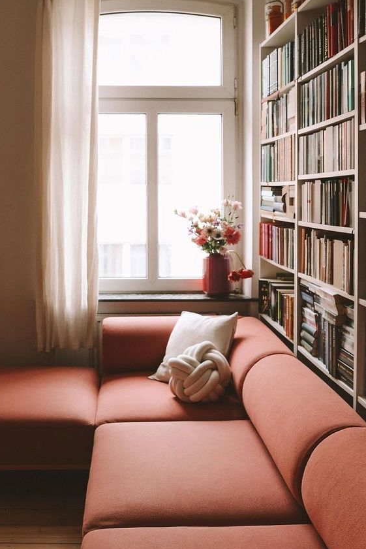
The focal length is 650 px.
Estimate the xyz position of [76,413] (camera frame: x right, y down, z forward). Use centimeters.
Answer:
(-49, 64, 303)

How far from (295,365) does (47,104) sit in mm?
2146

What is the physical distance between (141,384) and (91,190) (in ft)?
3.86

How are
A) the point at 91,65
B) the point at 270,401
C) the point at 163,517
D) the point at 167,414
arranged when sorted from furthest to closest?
the point at 91,65 → the point at 167,414 → the point at 270,401 → the point at 163,517

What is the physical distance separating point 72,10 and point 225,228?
1547 mm

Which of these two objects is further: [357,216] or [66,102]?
[66,102]

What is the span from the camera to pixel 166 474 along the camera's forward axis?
88.9 inches

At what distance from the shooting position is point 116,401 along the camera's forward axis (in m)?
3.13

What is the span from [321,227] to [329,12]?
0.87 metres

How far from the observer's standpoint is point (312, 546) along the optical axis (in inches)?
70.4

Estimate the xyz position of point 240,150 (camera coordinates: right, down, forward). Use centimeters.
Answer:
(38, -81, 428)

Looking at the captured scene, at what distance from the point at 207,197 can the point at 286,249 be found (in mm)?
1009

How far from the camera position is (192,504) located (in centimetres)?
205

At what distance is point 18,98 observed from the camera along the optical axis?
397cm

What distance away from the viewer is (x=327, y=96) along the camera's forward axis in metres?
2.69

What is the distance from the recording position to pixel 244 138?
4251mm

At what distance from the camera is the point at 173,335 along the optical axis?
350 cm

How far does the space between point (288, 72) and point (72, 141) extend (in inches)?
52.2

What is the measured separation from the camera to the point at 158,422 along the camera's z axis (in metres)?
2.87

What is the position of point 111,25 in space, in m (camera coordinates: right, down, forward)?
(-0.46, -1.60, 4.21)

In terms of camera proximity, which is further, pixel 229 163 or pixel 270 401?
pixel 229 163

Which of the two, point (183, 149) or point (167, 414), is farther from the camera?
point (183, 149)

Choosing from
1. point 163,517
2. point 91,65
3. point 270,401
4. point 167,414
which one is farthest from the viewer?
point 91,65
